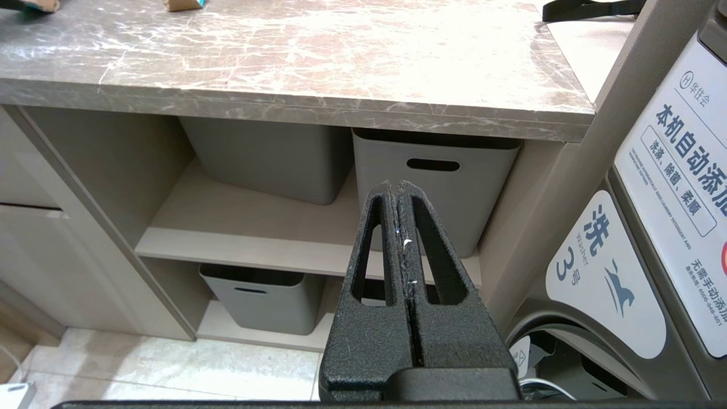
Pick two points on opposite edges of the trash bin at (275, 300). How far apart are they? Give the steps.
True size ≈ 27.3 cm
Opposite edges: (214, 293), (319, 305)
Size in pixels = √((319 − 214)² + (305 − 293)²) = 106 px
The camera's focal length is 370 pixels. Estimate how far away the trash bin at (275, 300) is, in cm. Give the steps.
Depth = focal length × true size / size in pixels = 370 × 27.3 / 106 = 95.3 cm
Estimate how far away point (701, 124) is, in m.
0.234
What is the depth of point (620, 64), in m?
0.346
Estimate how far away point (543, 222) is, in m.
0.502
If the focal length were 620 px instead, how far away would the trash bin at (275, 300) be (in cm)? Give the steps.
Depth = focal length × true size / size in pixels = 620 × 27.3 / 106 = 159.7 cm
